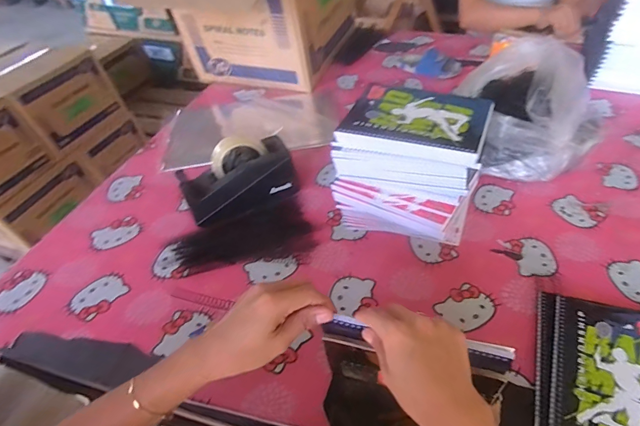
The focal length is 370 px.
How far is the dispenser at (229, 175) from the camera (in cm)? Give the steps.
Edges: (183, 196), (291, 155)
Real size: about 20.9 cm
Size in the image = sqrt((291 - 183)^2 + (196 - 155)^2) = 116 px
Distance = focal length * real size / size in the image = 370 * 20.9 / 116 = 66.7 cm
